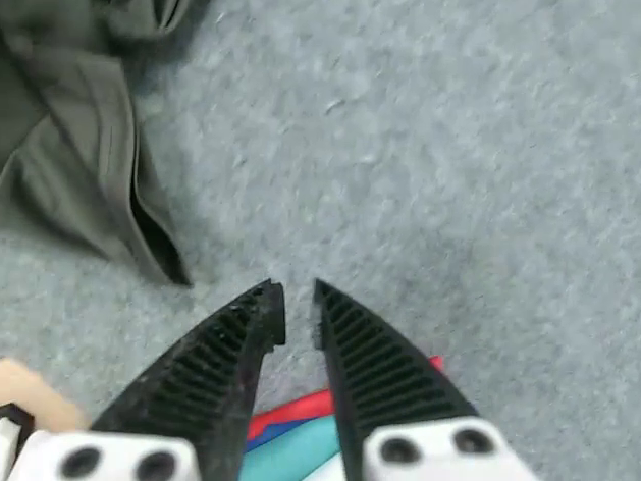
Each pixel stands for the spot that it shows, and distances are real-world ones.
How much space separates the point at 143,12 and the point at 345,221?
14.3 cm

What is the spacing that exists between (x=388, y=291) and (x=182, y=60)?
165 mm

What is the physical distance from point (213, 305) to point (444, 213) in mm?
142

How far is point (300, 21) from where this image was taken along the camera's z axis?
9.25 inches

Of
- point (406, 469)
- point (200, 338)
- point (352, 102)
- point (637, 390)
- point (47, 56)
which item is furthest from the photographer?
point (637, 390)

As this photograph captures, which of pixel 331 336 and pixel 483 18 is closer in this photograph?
pixel 331 336

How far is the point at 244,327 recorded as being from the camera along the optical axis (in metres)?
0.111

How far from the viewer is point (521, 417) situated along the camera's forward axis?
1.014 ft

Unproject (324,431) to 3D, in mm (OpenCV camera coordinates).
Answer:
(2, 90, 220)

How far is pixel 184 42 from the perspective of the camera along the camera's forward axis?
22.2 cm

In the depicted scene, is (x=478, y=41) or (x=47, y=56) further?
(x=478, y=41)

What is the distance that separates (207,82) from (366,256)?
12.5cm

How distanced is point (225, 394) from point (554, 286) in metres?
0.275

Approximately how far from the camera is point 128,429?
0.080m

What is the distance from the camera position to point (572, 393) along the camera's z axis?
319mm

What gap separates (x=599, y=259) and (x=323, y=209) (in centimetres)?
20.0

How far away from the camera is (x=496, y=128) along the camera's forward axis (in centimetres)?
27.6

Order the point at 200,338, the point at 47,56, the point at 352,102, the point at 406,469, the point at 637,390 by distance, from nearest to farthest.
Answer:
the point at 406,469
the point at 200,338
the point at 47,56
the point at 352,102
the point at 637,390

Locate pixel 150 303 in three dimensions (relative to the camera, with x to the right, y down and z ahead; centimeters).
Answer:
(-8.5, 3.1, 23.0)

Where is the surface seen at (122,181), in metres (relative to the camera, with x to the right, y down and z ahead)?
(-0.086, -0.026, 0.201)

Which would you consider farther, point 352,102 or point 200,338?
point 352,102

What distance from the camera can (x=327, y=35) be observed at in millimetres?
240

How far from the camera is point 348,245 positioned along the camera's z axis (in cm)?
25.8
